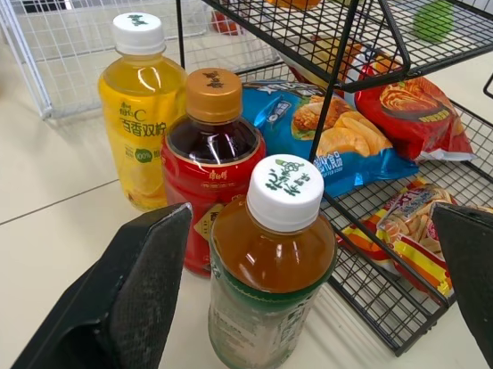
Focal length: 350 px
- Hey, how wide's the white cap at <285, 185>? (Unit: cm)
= 2.9
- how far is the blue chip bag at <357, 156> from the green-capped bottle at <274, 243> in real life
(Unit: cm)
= 15.5
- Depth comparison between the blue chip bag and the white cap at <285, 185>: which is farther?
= blue chip bag
